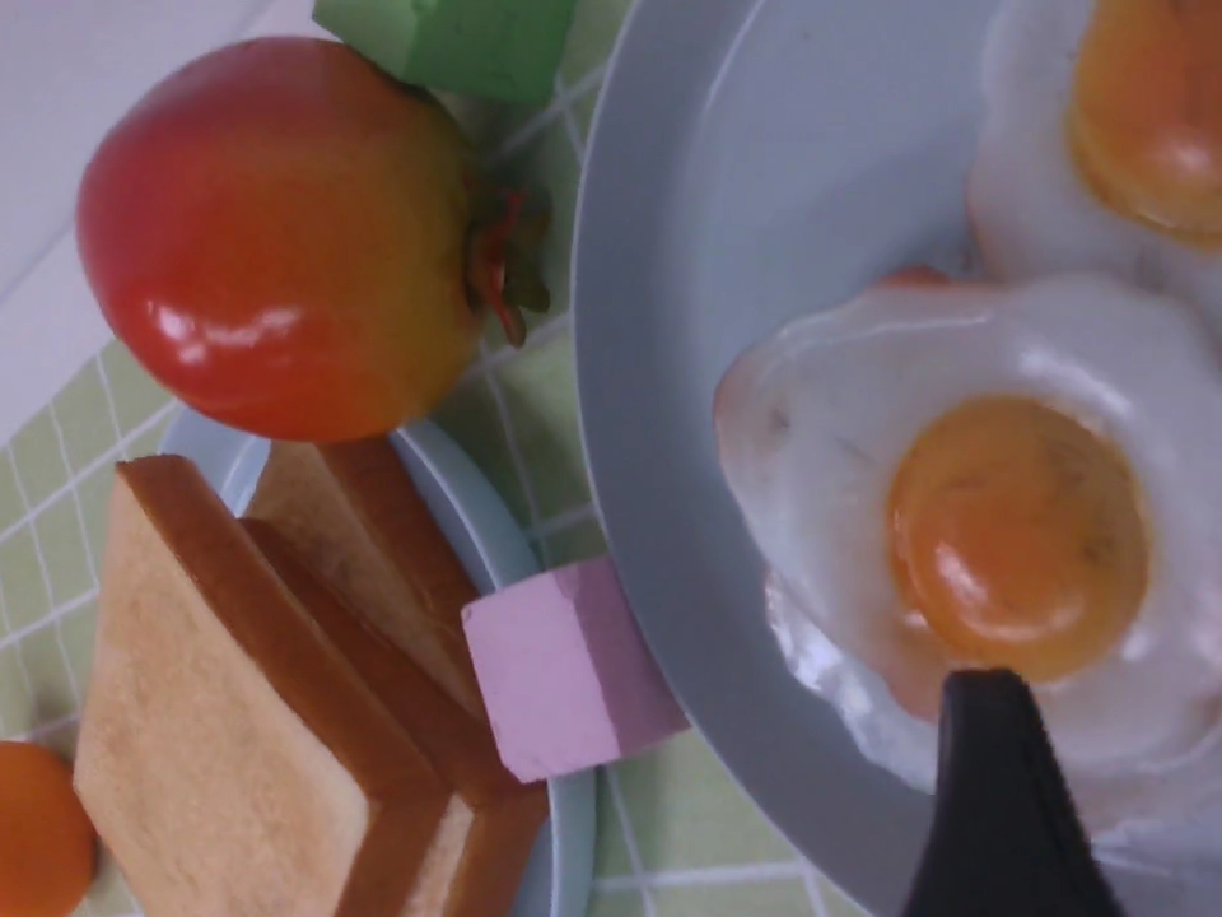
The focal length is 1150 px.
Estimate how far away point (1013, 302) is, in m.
0.164
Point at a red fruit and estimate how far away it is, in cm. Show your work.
Location: (280, 186)
Opposite edges: (159, 381), (435, 104)
Size in the image = √((435 − 159)² + (381 − 104)²) = 391 px
Actual size ≈ 7.2 cm
Depth = focal length × actual size / size in the image = 1150 × 7.2 / 391 = 21.2 cm
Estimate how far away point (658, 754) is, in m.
0.249
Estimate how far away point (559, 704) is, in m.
0.211
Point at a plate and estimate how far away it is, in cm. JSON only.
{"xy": [223, 450], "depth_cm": 32.3}
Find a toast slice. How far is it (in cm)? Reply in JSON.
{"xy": [262, 791], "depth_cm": 24.8}
